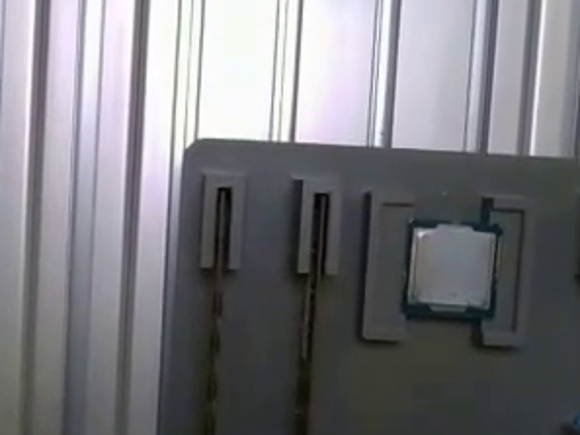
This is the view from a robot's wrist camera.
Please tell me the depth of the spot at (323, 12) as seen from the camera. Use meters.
Roughly 0.313 meters.

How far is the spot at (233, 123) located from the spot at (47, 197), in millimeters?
Roughly 80 millimeters.

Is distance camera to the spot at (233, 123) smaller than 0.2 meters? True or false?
False.

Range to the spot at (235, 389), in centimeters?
Roughly 30.5 centimeters.

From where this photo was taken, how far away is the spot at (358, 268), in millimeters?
Roughly 307 millimeters.

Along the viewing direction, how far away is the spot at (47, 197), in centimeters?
Roughly 30.1 centimeters.

